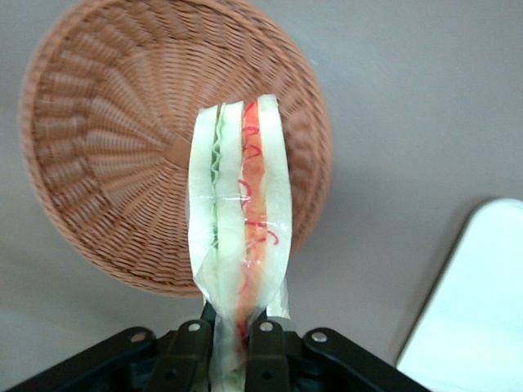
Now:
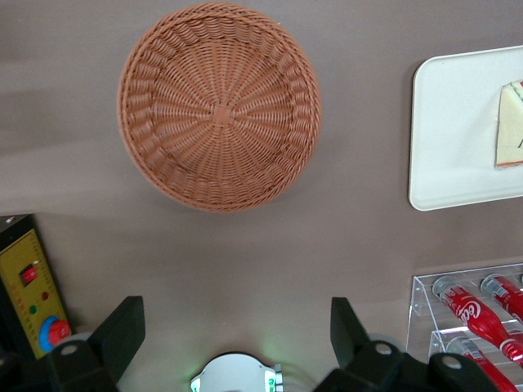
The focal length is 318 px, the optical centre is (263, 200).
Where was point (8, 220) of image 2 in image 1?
out of view
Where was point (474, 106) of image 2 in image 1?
out of view
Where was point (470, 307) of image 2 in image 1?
out of view
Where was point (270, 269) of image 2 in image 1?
hidden
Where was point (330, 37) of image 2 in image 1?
[378, 112]
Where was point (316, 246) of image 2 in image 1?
hidden
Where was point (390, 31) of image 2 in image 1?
[466, 138]
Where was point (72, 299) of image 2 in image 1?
out of view
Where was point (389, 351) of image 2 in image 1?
on the gripper
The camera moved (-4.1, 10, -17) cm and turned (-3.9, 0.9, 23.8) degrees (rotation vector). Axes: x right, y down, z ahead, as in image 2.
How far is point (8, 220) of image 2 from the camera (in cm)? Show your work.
In image 1: out of view, so can't triangulate
Depth ~ 51.4 cm
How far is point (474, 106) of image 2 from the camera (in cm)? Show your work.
In image 1: out of view, so can't triangulate
Depth ~ 53.6 cm
